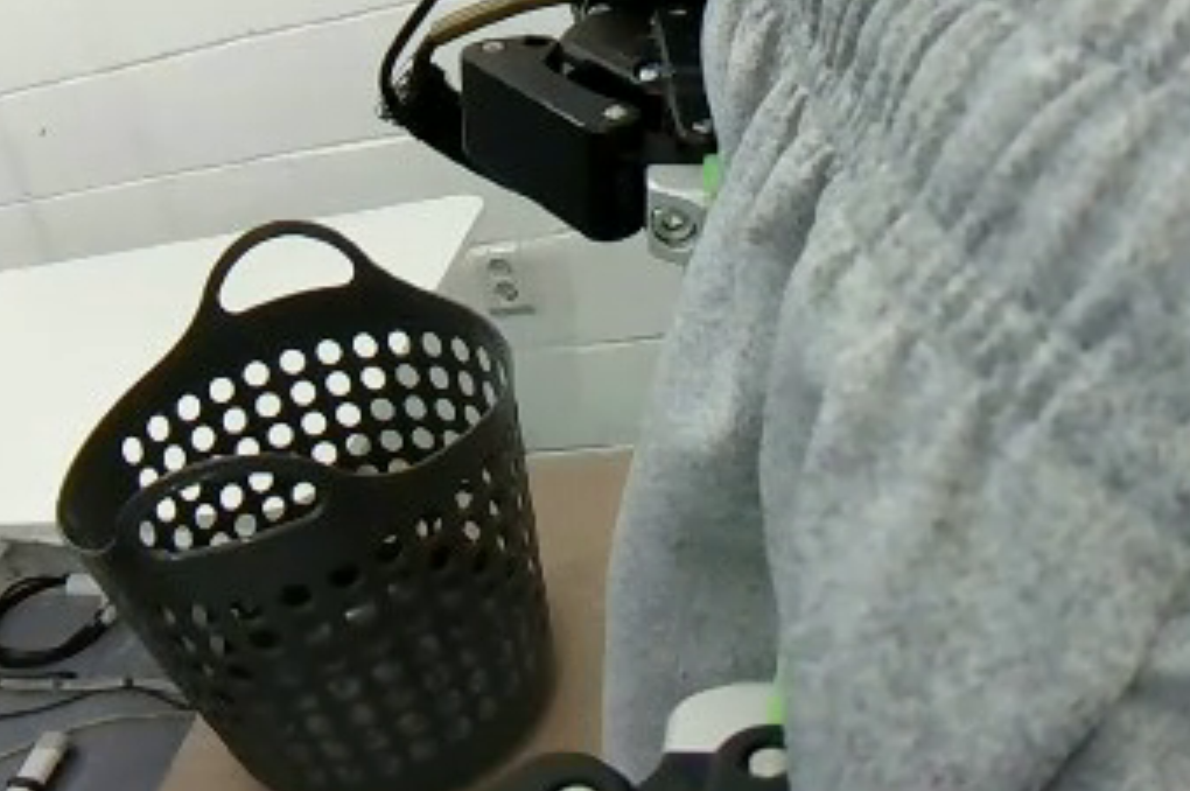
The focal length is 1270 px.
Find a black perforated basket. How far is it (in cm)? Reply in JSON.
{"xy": [348, 544], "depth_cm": 51.2}
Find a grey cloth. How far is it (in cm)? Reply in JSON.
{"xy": [1118, 281], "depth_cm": 7.8}
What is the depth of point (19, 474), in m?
1.034
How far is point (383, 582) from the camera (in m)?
0.532
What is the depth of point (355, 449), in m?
0.742
